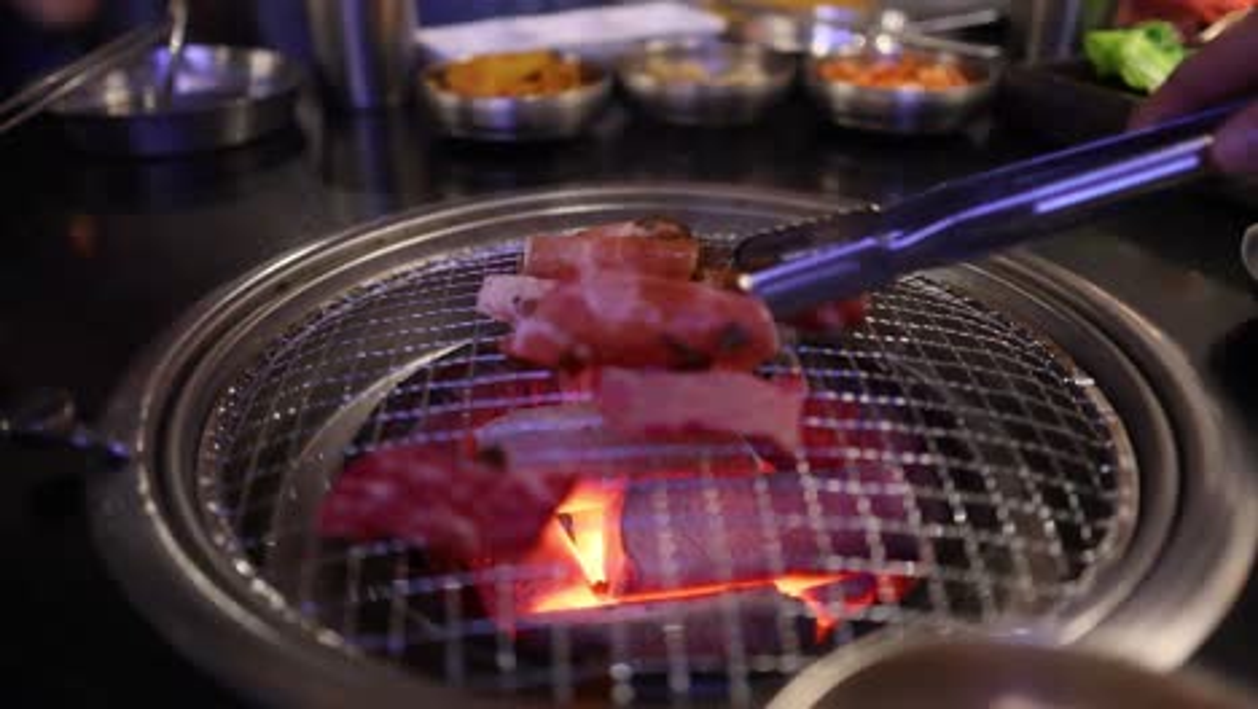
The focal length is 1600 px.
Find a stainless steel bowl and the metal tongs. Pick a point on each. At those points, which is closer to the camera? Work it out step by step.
Stainless steel bowl: pixel (189, 108), depth ~ 77.7 cm
Metal tongs: pixel (971, 216), depth ~ 52.8 cm
Comparison: 52.8 < 77.7
Answer: metal tongs
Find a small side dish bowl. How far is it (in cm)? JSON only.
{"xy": [520, 100], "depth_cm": 78.1}
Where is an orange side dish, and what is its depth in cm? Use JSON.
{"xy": [893, 73], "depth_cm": 84.8}
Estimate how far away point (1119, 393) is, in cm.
56.7
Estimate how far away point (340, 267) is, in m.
0.65
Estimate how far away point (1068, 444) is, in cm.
56.9
